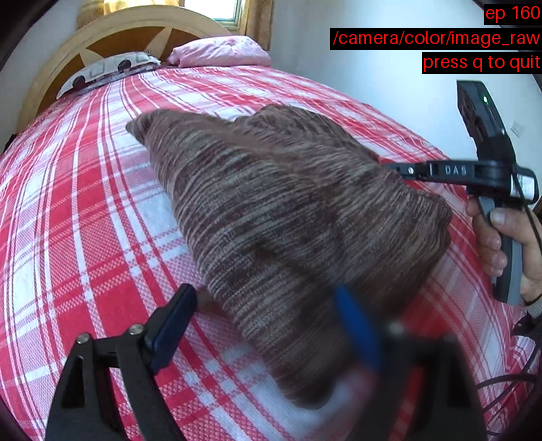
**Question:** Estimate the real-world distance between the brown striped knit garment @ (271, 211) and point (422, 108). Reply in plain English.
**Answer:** It comes to 157.6cm.

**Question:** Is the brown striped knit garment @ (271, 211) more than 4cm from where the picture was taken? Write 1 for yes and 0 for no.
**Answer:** 1

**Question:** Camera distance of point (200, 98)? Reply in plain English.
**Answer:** 36.1cm.

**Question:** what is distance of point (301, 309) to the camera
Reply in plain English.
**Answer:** 8.9cm, roughly.

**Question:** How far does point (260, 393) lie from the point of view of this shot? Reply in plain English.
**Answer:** Approximately 8.4cm.

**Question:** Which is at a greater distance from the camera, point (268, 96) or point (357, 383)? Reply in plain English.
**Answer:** Point (268, 96), it's more distant.

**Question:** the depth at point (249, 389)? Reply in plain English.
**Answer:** It's roughly 8.6cm from the lens.

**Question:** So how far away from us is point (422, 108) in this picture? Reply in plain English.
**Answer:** That's 91.7cm.

